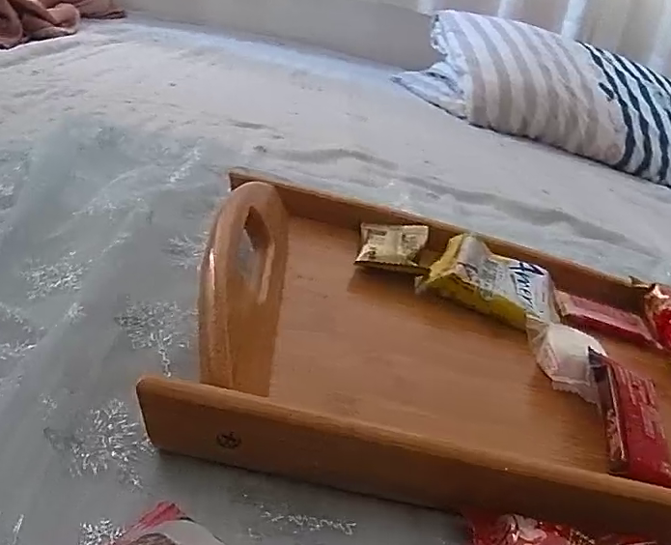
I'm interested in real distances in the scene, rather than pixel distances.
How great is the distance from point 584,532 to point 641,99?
1.309 m

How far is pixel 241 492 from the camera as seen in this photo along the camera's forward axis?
0.719 ft

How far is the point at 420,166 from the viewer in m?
0.729

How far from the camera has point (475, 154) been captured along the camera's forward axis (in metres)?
0.934

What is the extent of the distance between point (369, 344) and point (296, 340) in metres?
0.035

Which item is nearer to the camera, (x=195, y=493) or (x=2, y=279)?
(x=195, y=493)

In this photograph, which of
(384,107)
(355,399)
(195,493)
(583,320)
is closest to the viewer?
(195,493)

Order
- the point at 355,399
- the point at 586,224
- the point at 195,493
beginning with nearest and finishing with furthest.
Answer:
the point at 195,493 → the point at 355,399 → the point at 586,224

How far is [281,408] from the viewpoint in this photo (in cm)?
22.5

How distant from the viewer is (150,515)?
0.190 meters

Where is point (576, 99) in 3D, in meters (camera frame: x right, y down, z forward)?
(0.440, -0.324, 1.241)

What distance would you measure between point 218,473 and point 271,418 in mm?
26

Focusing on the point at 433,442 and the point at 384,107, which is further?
the point at 384,107

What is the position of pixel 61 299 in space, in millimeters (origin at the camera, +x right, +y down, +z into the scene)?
(-115, 9, 289)

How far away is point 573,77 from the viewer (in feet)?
4.188

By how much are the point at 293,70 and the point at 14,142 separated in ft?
2.731

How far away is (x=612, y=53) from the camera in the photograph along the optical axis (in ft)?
4.960

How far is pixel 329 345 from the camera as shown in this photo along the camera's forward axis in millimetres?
311

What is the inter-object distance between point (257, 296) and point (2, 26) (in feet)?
2.840

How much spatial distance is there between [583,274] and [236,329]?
29.3 centimetres

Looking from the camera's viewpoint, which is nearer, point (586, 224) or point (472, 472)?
point (472, 472)

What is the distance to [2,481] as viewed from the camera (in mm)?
188

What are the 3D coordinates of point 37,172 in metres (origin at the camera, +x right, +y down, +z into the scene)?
(-0.173, -0.064, 0.399)
